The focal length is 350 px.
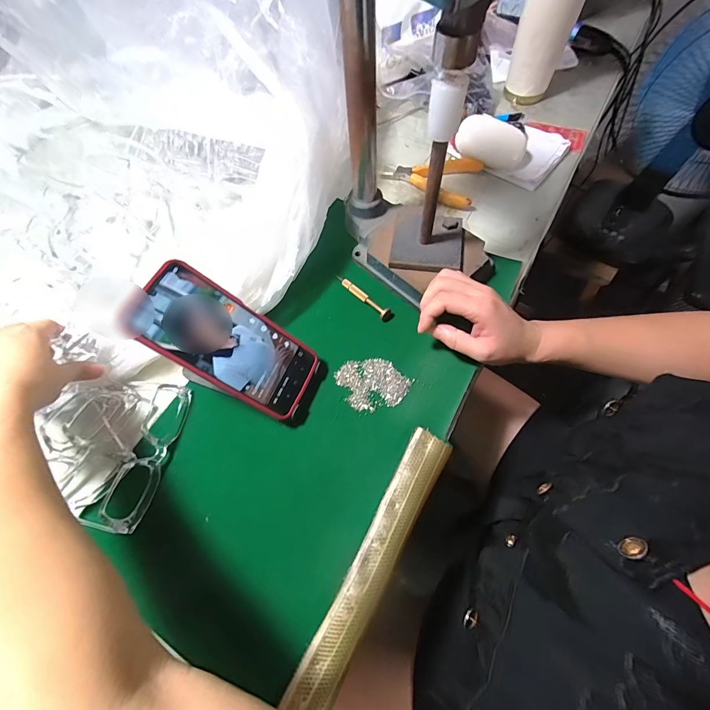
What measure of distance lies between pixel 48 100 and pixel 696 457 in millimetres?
981

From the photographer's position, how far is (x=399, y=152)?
559 mm

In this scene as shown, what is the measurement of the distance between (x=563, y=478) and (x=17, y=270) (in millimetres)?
684

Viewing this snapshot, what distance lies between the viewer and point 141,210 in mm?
501

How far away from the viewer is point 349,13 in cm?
27.5

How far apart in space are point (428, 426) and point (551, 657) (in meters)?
0.194

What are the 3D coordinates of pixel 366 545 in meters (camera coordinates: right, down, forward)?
(0.010, 0.169, 0.312)

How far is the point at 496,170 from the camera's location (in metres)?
0.497

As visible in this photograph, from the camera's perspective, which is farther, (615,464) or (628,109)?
(628,109)

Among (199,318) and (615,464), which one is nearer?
(615,464)

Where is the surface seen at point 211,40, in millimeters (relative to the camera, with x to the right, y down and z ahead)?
(-150, -330, 368)

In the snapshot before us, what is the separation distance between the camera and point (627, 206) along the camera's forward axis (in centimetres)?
79.8

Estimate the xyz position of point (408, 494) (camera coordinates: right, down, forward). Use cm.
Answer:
(5.0, 13.0, 32.8)

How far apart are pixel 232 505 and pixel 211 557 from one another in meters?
0.044

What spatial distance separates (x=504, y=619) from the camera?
0.730 ft

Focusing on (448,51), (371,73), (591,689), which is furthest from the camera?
(371,73)

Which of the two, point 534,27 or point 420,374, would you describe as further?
point 534,27

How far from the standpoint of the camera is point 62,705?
135 mm

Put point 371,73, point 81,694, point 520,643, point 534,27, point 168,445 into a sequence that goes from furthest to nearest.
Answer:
point 534,27 > point 168,445 > point 371,73 > point 520,643 > point 81,694

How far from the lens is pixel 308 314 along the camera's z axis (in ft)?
1.396

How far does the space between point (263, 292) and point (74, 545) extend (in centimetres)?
27.6

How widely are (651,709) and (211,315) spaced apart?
35.9 centimetres

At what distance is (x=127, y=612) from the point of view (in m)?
0.183
